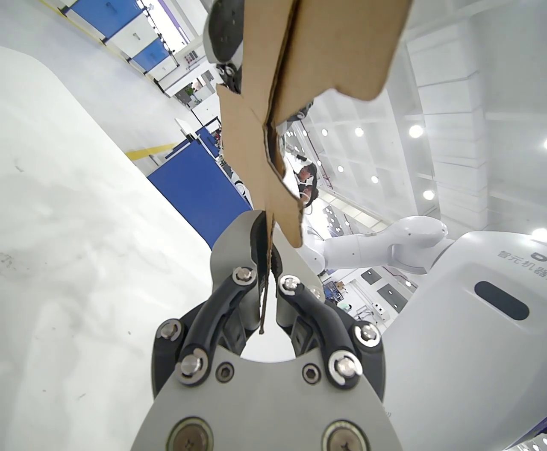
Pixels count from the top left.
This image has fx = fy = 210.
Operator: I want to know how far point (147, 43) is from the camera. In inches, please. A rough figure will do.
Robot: I'd estimate 161 inches.
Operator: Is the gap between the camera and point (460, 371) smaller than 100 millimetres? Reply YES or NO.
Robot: NO
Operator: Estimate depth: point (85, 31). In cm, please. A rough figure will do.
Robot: Somewhere near 290 centimetres.
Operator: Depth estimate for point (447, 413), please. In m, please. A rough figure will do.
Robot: It's 0.23 metres away.
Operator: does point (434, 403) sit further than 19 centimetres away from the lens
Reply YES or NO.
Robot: YES
